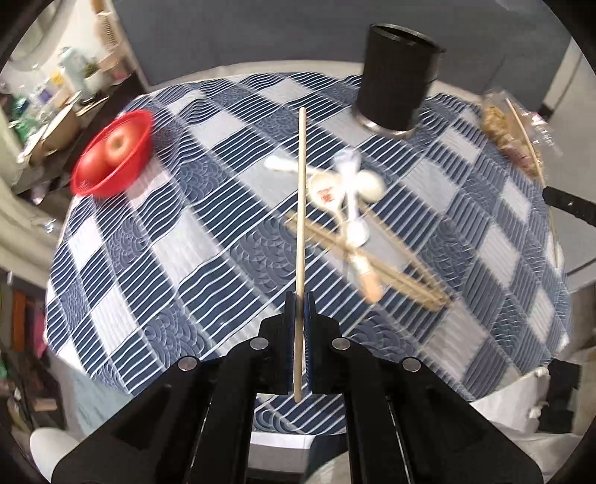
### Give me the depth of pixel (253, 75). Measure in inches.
15.3in

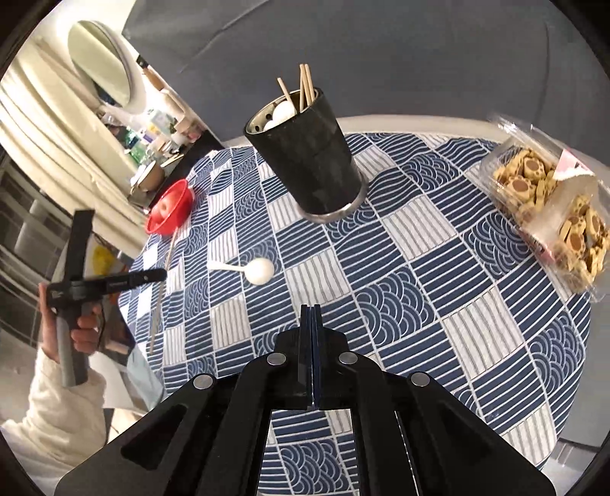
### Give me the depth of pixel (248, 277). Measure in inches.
13.5in

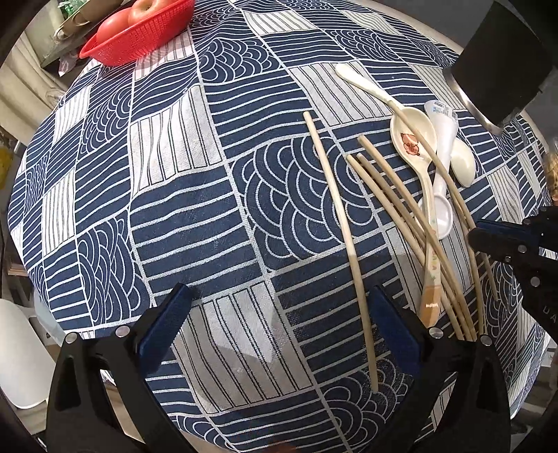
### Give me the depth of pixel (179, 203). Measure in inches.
4.8in

